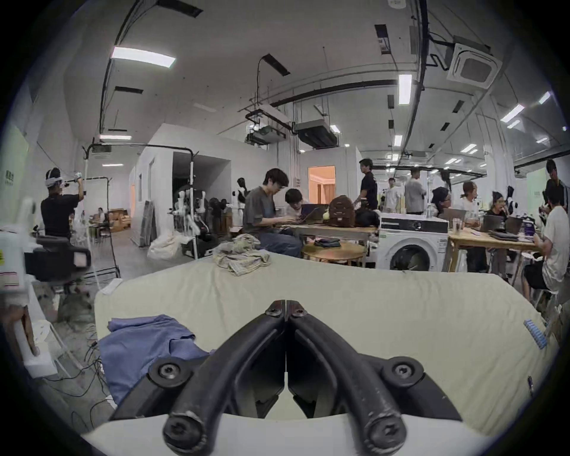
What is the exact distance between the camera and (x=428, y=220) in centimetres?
96.2

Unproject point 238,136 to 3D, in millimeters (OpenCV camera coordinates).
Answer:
(-1834, -3646, 5939)

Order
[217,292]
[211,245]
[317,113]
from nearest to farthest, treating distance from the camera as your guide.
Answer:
1. [217,292]
2. [211,245]
3. [317,113]

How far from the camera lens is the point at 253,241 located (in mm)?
1130

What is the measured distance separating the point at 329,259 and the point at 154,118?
6.160 metres

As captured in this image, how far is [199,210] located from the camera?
3048 mm

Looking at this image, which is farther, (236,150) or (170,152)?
(236,150)

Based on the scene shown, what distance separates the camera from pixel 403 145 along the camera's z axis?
18.396 feet

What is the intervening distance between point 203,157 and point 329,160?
4.480 m

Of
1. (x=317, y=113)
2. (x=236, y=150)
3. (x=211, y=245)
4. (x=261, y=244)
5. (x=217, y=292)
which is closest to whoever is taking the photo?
(x=217, y=292)

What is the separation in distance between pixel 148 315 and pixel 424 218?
170.6cm

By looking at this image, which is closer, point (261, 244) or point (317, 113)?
point (261, 244)

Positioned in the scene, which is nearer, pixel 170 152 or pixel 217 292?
pixel 217 292

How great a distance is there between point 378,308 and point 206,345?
570mm

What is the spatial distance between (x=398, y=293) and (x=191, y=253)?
3.255 metres

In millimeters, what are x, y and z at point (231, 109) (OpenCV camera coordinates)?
(-2193, -4914, 5622)

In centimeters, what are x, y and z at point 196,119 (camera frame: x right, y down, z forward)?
(-321.2, -395.0, 477.7)

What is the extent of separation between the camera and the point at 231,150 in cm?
486.5

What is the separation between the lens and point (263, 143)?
240.04 inches

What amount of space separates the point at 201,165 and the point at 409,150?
8.835m

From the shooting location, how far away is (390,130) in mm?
5704

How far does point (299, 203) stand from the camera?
1899mm

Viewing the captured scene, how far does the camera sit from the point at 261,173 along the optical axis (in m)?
6.030
